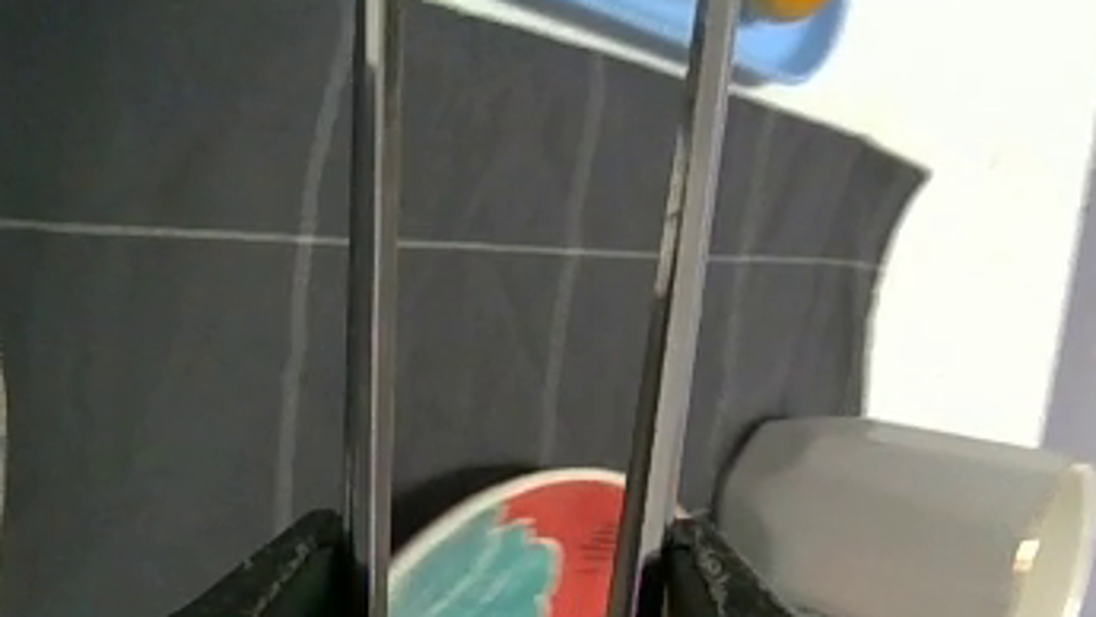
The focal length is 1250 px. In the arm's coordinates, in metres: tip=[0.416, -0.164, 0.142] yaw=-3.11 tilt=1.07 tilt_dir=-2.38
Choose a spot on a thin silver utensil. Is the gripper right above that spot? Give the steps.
Thin silver utensil: at (633, 564)
Going straight down, the gripper lands at: (506, 543)
Gap right in the image ≈ 0.000 m
Gap up in the image ≈ 0.001 m
Image right, in the arm's axes = (cos(yaw), sin(yaw)) = (cos(-3.11), sin(-3.11)) = (-1.000, -0.032)
Image up, in the arm's axes = (-sin(yaw), cos(yaw)) = (0.032, -1.000)
Move = gap right * image right + gap up * image up = 0.000 * (-1.000, -0.032) + 0.001 * (0.032, -1.000) = (0.000, -0.001) m
Target = tip + move = (0.416, -0.164) + (0.000, -0.001) = (0.416, -0.165) m
Length of the move = sqrt(0.000^2 + (-0.001)^2) = 0.001 m
Lined up (within 0.02 m)? 0.001 < 0.02, so yes
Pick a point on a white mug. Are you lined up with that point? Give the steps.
White mug: at (926, 548)
Going straight down, the gripper lands at: (506, 543)
Gap right in the image ≈ 0.257 m
Gap up in the image ≈ -0.092 m
Image right, in the arm's axes = (cos(yaw), sin(yaw)) = (cos(-3.11), sin(-3.11)) = (-1.000, -0.032)
Image up, in the arm's axes = (-sin(yaw), cos(yaw)) = (0.032, -1.000)
Move = gap right * image right + gap up * image up = 0.257 * (-1.000, -0.032) + (-0.092) * (0.032, -1.000) = (-0.260, 0.084) m
Target = tip + move = (0.416, -0.164) + (-0.260, 0.084) = (0.156, -0.080) m
Length of the move = sqrt((-0.260)^2 + 0.084^2) = 0.273 m
Lined up (within 0.02 m)? 0.273 >= 0.02, so no
